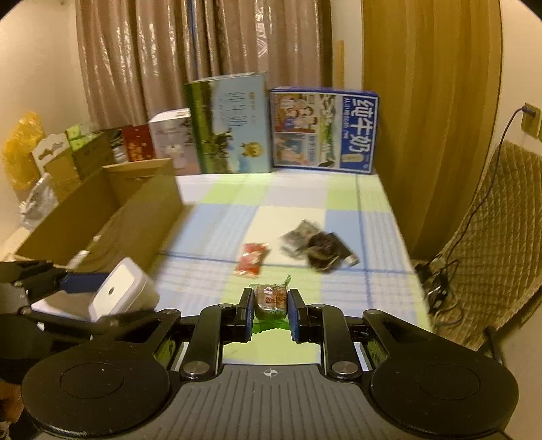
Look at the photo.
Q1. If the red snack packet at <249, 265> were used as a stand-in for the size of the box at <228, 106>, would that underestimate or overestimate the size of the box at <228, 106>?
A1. underestimate

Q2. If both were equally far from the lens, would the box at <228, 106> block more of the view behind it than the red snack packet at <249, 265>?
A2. yes

